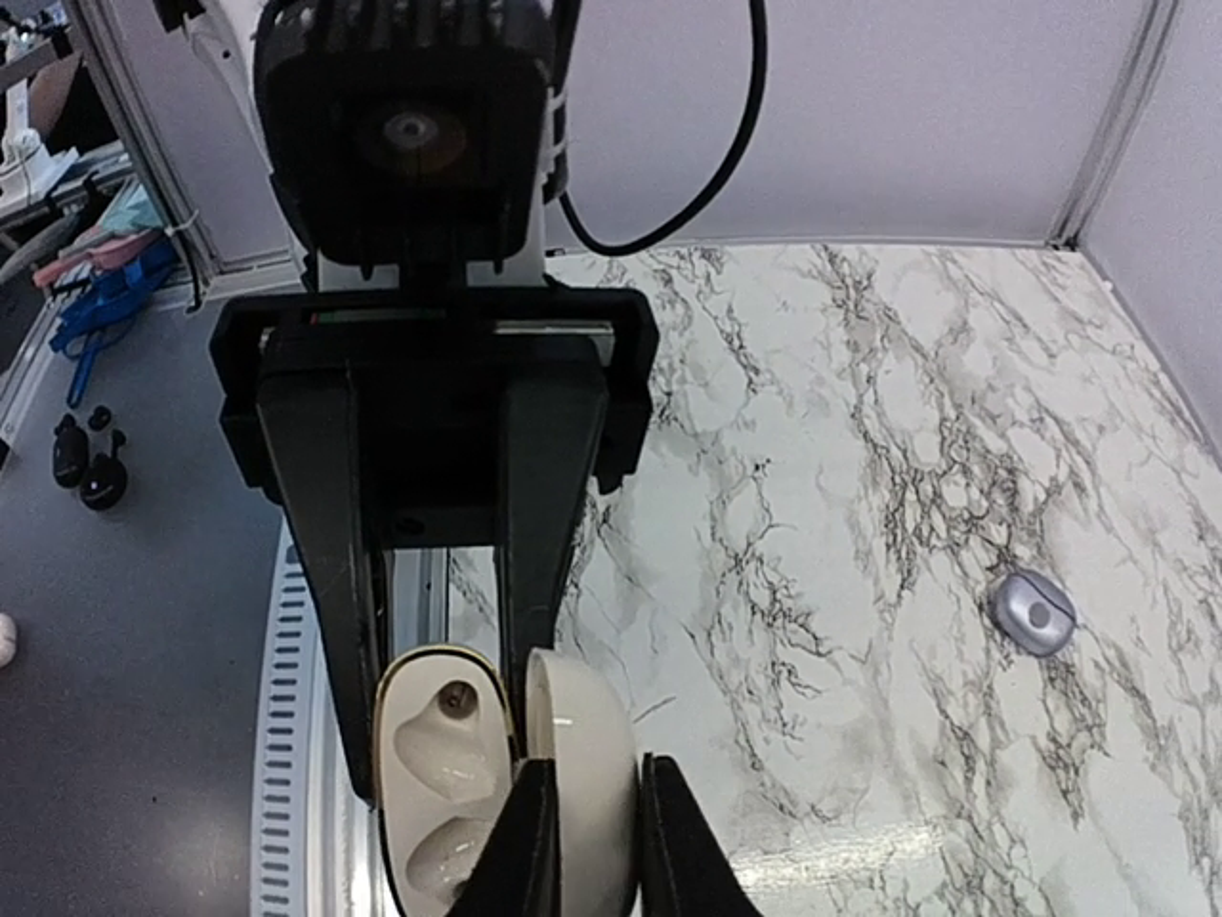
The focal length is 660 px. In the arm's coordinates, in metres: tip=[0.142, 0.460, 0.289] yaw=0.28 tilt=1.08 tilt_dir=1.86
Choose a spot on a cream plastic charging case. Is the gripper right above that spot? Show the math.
Cream plastic charging case: at (443, 726)
Going straight down, the gripper lands at: (602, 788)
Offset right in the image ≈ -0.025 m
Offset up in the image ≈ 0.008 m
Image right, in the arm's axes = (cos(yaw), sin(yaw)) = (cos(0.28), sin(0.28)) = (0.961, 0.276)
Image up, in the arm's axes = (-sin(yaw), cos(yaw)) = (-0.276, 0.961)
Move = offset right × image right + offset up × image up = -0.025 × (0.961, 0.276) + 0.008 × (-0.276, 0.961) = (-0.026, 0.001) m
Target = tip + move = (0.142, 0.460) + (-0.026, 0.001) = (0.116, 0.461) m
Length of the move = √((-0.026)² + 0.001²) = 0.026 m
Lined up (within 0.02 m)? 0.026 ≥ 0.02, so no
